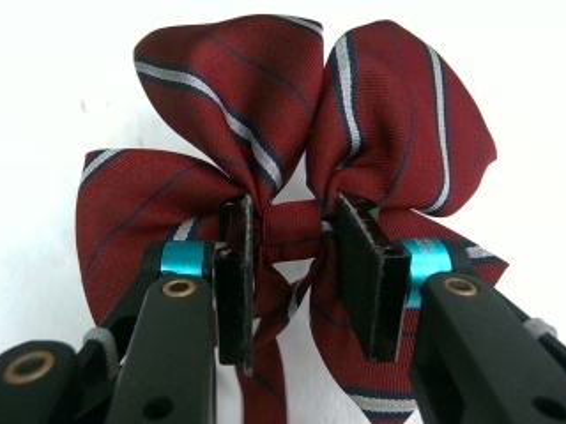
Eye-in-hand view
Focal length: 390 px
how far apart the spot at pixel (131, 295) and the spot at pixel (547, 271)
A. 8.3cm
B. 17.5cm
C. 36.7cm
B
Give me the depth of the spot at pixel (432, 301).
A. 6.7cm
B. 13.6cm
A
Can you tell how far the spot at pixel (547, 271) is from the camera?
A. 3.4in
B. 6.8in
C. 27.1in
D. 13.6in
B
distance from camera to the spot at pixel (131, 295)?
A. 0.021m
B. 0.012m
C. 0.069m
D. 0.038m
C
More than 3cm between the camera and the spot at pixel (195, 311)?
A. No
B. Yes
B
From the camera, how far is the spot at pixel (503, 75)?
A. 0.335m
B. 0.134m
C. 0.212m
C
